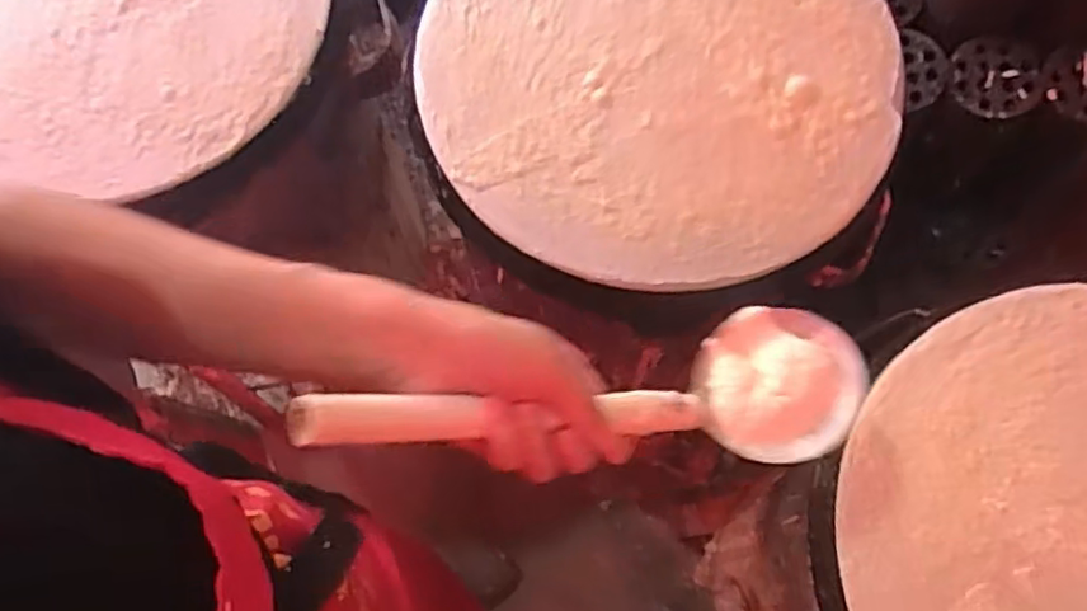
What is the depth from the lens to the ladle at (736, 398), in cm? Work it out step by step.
Edge pixels: (290, 402), (863, 402)
Actual size parallel to the image plane ≈ 29.6 cm
Apparent size = 863 − 290 = 573 px
Focal length ≈ 780 px
Depth = focal length × actual size / apparent size = 780 × 29.6 / 573 = 40.3 cm
